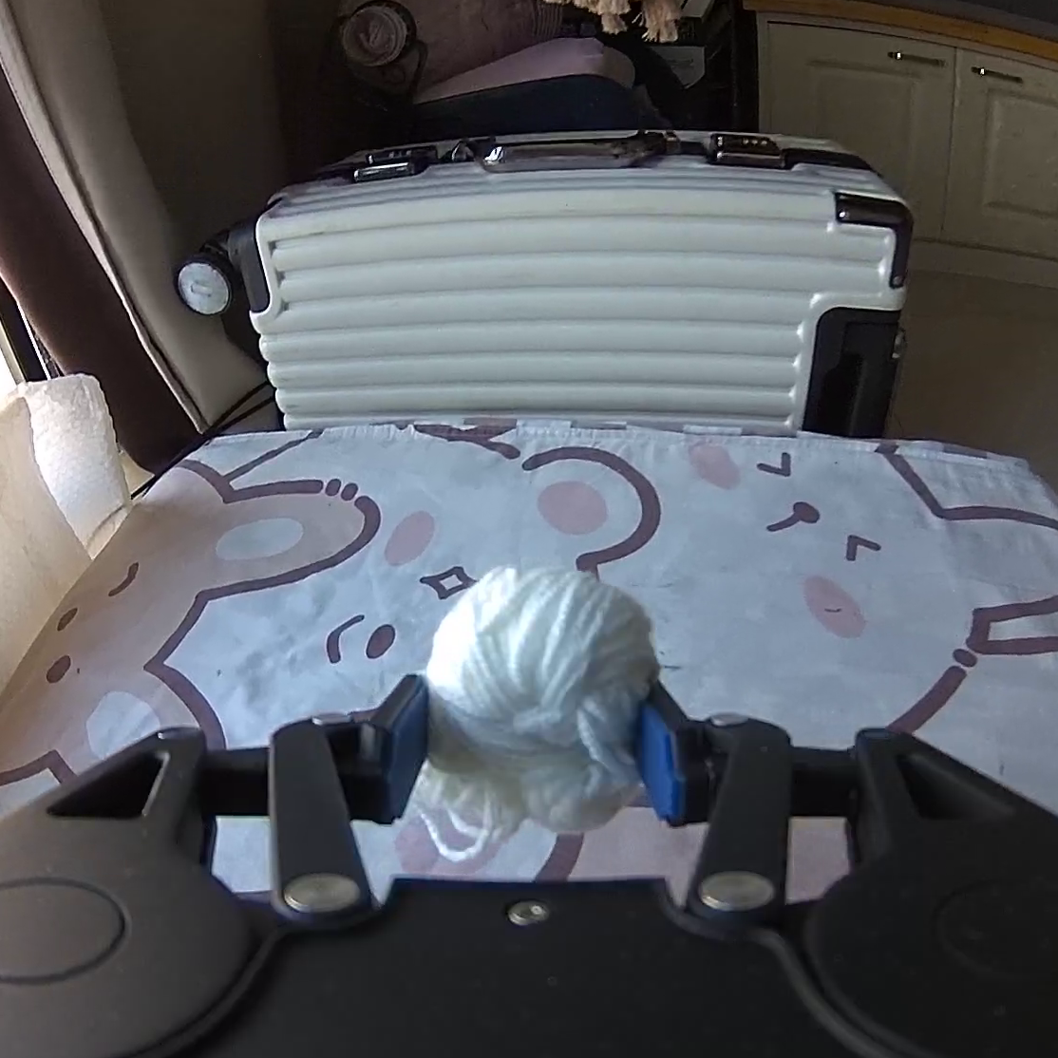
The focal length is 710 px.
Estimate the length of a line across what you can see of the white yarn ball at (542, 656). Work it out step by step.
True span ≈ 4.7 cm
Opposite edges: (528, 818), (550, 570)
Span in pixels = √((550 − 528)² + (818 − 570)²) = 249 px
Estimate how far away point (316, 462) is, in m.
0.526
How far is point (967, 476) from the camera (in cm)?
44.2
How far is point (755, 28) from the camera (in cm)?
95.4
